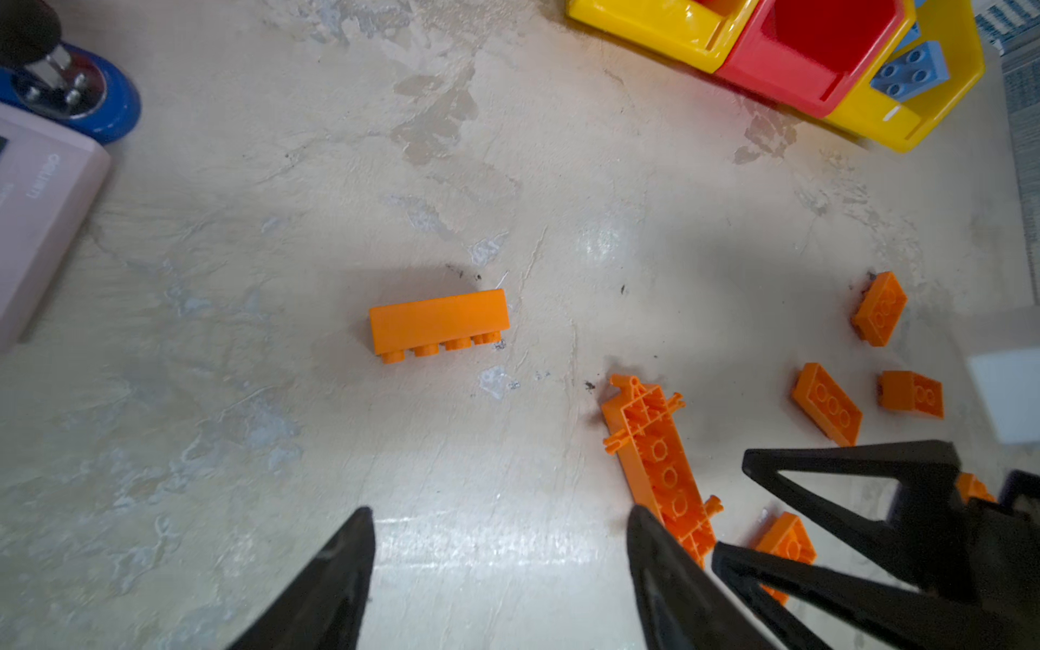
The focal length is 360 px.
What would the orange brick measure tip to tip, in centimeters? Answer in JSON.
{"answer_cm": 6.2}
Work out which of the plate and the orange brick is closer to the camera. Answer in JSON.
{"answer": "orange brick"}
